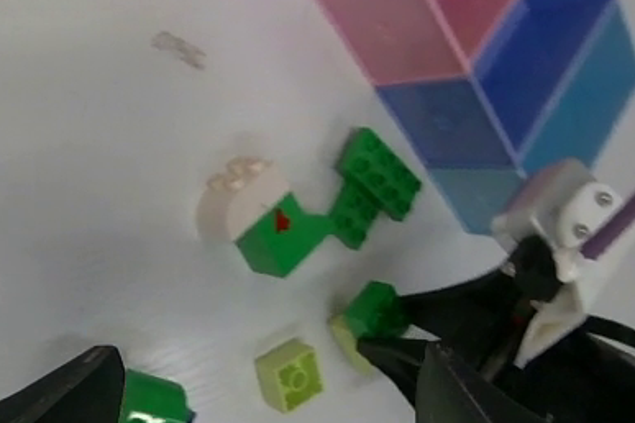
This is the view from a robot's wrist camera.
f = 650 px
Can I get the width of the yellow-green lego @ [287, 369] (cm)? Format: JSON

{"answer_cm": 3.9}

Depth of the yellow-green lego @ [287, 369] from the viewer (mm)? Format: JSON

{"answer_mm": 390}

